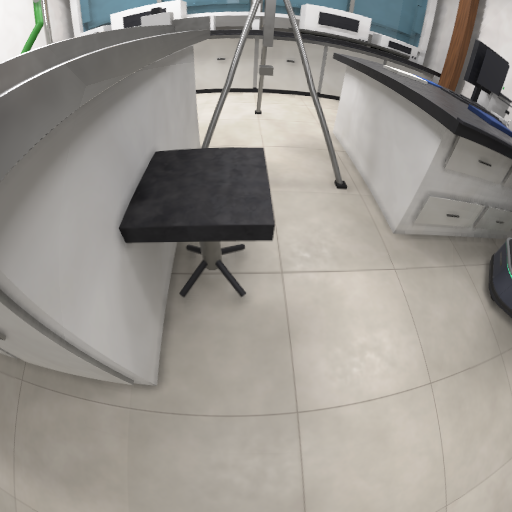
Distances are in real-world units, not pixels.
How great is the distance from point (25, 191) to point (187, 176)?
0.508m

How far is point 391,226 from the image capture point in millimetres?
1332

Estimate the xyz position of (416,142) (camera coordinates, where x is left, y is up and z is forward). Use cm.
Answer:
(-81.7, 57.8, 100.7)

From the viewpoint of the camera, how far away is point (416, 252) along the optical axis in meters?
1.239

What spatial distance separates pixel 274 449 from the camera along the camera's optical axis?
66.8 centimetres

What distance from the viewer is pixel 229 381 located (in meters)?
0.818

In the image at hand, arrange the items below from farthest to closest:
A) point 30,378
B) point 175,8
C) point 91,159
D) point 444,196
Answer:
point 175,8, point 444,196, point 30,378, point 91,159

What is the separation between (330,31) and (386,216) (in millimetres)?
2813

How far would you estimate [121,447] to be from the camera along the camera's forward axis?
2.024ft

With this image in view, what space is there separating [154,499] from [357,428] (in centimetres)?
76.2

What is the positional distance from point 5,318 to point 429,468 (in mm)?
1375

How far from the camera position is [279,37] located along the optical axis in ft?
7.486

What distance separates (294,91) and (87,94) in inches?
134.79

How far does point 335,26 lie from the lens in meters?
2.164

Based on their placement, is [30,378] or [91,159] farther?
[30,378]

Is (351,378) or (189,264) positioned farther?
(189,264)

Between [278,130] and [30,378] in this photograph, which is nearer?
[30,378]

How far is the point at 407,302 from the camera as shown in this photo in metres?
1.039

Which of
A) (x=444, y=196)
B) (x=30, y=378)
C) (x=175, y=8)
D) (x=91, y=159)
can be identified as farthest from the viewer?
(x=175, y=8)

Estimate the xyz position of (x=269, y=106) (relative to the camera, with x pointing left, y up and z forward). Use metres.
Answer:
(-0.154, 1.708, 2.521)

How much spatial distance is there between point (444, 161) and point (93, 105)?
1.363 m

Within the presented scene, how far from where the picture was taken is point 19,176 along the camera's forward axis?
0.228 metres

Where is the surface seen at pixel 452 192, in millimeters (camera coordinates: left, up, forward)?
(-1083, 350, 1059)
